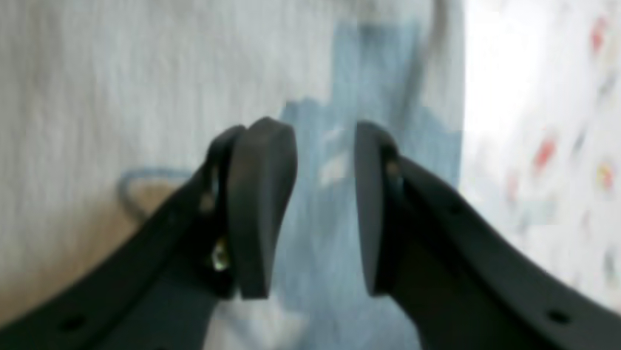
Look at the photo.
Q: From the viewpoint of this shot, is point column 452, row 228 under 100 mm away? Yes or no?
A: Yes.
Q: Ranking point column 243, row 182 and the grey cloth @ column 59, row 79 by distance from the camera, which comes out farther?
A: The grey cloth @ column 59, row 79 lies farther out.
